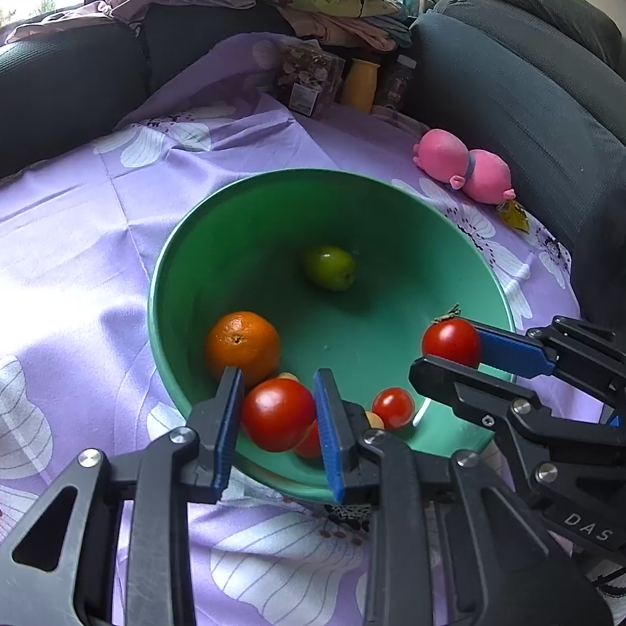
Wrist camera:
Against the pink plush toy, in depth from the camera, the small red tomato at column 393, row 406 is closer.
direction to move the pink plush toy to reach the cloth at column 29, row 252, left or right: left
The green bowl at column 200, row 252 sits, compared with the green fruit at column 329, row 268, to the left in the photo.
